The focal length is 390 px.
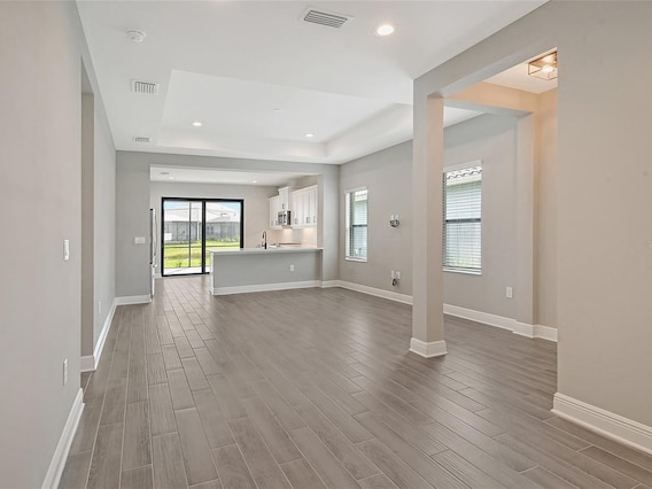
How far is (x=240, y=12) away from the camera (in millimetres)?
2775

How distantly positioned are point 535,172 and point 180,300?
5.96m

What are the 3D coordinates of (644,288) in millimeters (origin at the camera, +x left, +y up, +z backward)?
(-1758, -244, -2206)

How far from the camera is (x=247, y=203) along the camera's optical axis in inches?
482

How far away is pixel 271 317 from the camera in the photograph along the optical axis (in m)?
5.59

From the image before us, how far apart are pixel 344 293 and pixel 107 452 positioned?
587cm

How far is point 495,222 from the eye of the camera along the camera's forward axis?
517cm

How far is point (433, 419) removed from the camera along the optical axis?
101 inches

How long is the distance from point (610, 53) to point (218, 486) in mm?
3212

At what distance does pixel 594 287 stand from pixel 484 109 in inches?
104

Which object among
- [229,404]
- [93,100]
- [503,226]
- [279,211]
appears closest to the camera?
[229,404]

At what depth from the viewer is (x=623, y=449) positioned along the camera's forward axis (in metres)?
2.22

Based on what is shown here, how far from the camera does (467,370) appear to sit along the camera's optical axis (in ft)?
11.4

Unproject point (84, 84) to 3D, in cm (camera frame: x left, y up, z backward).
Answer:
(203, 134, -326)

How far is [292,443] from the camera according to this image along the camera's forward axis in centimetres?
224

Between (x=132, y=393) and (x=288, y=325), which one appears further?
(x=288, y=325)

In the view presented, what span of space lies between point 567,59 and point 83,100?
12.6 feet

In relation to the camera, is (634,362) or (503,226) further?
(503,226)

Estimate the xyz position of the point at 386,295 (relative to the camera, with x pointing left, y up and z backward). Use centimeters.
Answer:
(-109, -93, -718)

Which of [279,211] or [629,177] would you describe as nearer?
[629,177]

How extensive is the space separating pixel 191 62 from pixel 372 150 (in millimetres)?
4280

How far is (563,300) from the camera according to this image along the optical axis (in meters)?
2.64

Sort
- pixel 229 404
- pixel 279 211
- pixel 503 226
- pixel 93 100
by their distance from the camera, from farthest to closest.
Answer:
pixel 279 211, pixel 503 226, pixel 93 100, pixel 229 404
